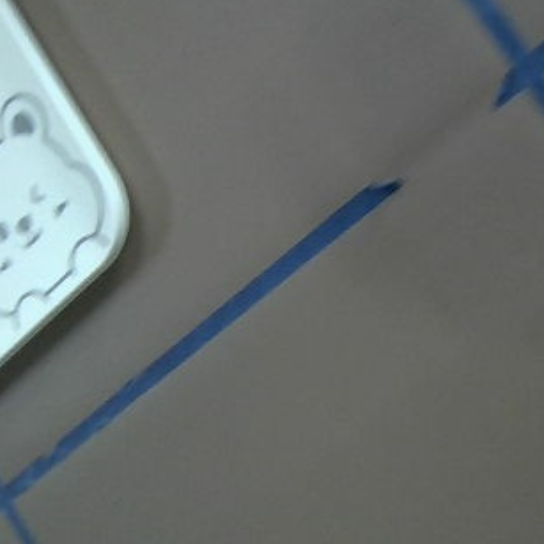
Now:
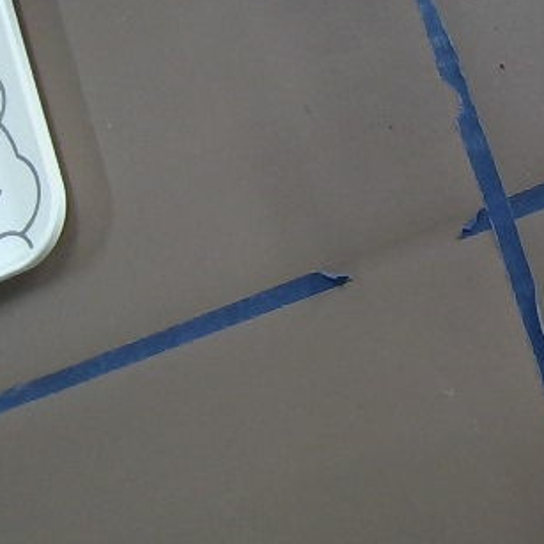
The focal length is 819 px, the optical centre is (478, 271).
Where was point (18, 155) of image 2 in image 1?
[71, 161]
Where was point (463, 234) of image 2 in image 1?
[499, 102]
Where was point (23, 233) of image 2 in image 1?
[97, 232]
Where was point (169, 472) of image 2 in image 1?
[288, 418]
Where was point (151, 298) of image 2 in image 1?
[226, 259]
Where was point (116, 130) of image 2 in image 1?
[148, 110]
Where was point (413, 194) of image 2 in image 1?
[439, 78]
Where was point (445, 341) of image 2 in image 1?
[510, 214]
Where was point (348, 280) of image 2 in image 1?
[400, 184]
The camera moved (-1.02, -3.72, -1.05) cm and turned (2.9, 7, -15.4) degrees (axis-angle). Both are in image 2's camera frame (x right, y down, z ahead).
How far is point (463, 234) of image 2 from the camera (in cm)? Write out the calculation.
Same point in image 1: (499, 102)
Lens distortion: small
Without the rotation = (499, 102) rotated by (-2.9, -7, 15.4) degrees = (439, 142)
Parallax in y = 142 - 234 = -92 px
Pixels from centre = 142 - 271 = -129 px
Depth = (focal length × move down - pixels from centre × move ahead) / parallax = (819 × (-3.72) - (-129) × (-1.05)) / (-92) = (-3046.68 - 135.45) / (-92) = -3182.13 / (-92) = 34.6 cm
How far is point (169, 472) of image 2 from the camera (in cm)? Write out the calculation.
Same point in image 1: (288, 418)
Lens distortion: small
Without the rotation = (288, 418) rotated by (-2.9, -7, 15.4) degrees = (138, 395)
Parallax in y = 395 - 472 = -77 px
Pixels from centre = 395 - 271 = 124 px
Depth = (focal length × move down - pixels from centre × move ahead) / parallax = (819 × (-3.72) - 124 × (-1.05)) / (-77) = (-3046.68 - (-130.2)) / (-77) = -2916.48 / (-77) = 37.9 cm
